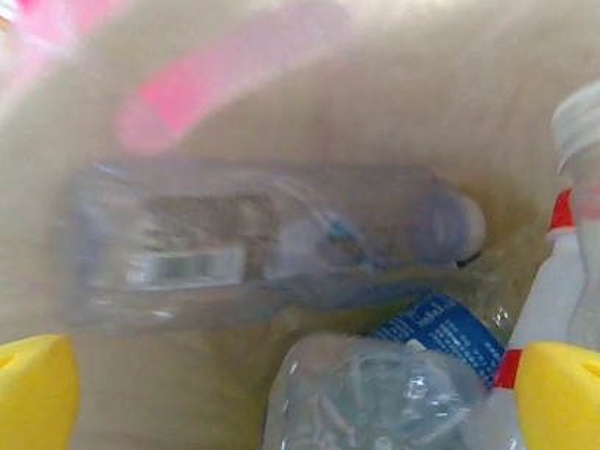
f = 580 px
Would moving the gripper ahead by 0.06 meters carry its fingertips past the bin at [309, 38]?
no

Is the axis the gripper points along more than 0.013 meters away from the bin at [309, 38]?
yes

